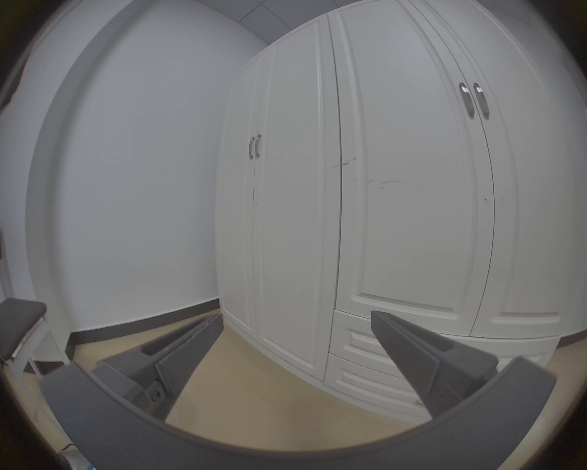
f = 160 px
In this picture, how far from the camera is pixel (284, 286)?
(A) 101.1 cm (B) 60.2 cm
B

Tell me the distance from the viewpoint to pixel (152, 183).
(A) 76.0 cm (B) 135.0 cm
A

Estimate the camera's range to pixel (429, 152).
(A) 17.7 cm (B) 46.7 cm (C) 10.9 cm (D) 28.8 cm
D

Pixel (204, 103) — depth?
(A) 185.2 cm (B) 43.9 cm (C) 90.2 cm (D) 380.6 cm
C

Does the gap between the lens and pixel (250, 186) exceed 200 cm?
(A) No (B) Yes
A

Which lies at the greater depth: pixel (303, 222) or pixel (232, 155)?
(A) pixel (232, 155) (B) pixel (303, 222)
A

In the actual world, pixel (303, 222) is how far from pixel (232, 155)?
(A) 16.2 cm (B) 117.5 cm (C) 31.4 cm (D) 60.8 cm
D

I need the actual distance from pixel (284, 286) to pixel (250, 186), not the on-screen one.
(A) 26.6 cm (B) 45.7 cm
B

